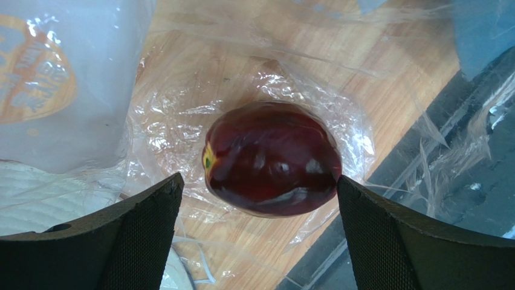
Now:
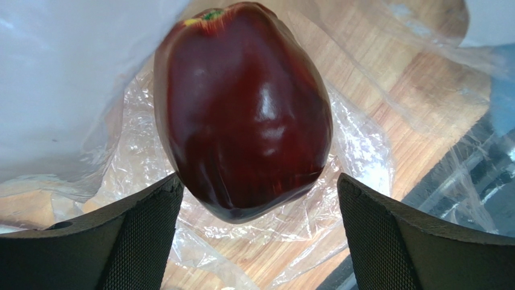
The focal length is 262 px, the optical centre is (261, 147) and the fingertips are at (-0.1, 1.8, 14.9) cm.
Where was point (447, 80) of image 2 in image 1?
[427, 31]
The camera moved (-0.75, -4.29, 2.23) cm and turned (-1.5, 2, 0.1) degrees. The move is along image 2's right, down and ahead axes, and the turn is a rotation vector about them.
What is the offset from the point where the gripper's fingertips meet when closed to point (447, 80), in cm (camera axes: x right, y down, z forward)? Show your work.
In image 1: (427, 31)
Lens distortion: small
With the camera's turn undone = (427, 31) rotated by (1.5, -2, -0.1) degrees = (416, 25)
Parallax in y = 25 - 80 = -55 px
Pixels from centre = 25 - 147 = -122 px
Depth = (focal length * move down - pixels from centre * move ahead) / parallax = (262 * (-4.29) - (-122) * 2.23) / (-55) = (-1123.98 - (-272.06)) / (-55) = -851.92 / (-55) = 15.5 cm
Right of the camera: about 11.2 cm
Down from the camera: about -4.0 cm
From the fingertips = (right, down, depth) - fingertips = (11.2, -4.0, 15.5) - (-0.1, 1.8, 14.9) = (11.3, -5.8, 0.6) cm
If I closed now, would that point be between the fingertips? no
